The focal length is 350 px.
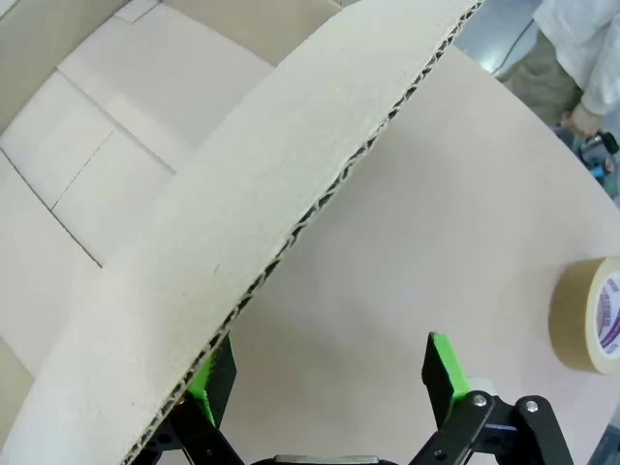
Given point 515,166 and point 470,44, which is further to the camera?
point 470,44

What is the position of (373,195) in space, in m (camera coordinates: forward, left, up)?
(0.265, -0.048, 0.035)

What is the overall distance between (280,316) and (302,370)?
4.2cm

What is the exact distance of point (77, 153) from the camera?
244 mm

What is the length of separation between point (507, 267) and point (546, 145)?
0.146 meters

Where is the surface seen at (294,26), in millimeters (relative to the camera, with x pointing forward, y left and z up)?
(218, 12, 153)

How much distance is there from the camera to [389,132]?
276mm

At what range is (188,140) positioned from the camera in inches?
10.04

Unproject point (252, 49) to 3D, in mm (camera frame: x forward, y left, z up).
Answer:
(272, 51, 167)

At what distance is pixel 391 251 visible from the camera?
0.852ft

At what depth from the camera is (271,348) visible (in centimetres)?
23.9

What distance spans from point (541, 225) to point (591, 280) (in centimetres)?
7.3

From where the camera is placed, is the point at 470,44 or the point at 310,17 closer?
the point at 310,17

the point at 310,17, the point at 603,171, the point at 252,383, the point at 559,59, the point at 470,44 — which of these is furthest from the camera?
the point at 470,44

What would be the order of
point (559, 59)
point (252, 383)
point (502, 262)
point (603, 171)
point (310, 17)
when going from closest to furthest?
point (310, 17), point (252, 383), point (502, 262), point (559, 59), point (603, 171)

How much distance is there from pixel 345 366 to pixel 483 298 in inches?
4.98

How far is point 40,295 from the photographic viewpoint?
222mm

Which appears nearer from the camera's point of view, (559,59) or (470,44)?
(559,59)

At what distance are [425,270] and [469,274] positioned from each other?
0.040 m

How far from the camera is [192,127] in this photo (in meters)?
0.258

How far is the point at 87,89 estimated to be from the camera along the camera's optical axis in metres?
0.254

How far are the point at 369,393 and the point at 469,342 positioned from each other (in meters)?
0.091

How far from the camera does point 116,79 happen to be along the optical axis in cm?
25.8
